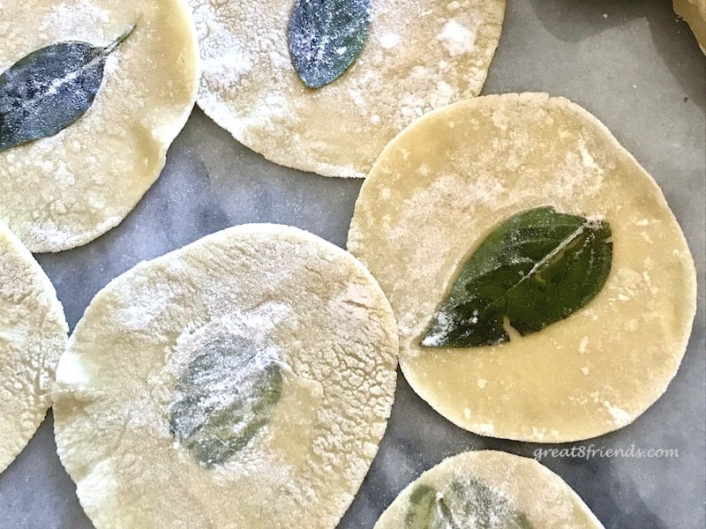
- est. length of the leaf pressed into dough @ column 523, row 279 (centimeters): 5
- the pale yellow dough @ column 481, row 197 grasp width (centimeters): 9
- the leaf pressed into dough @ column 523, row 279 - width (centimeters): 3
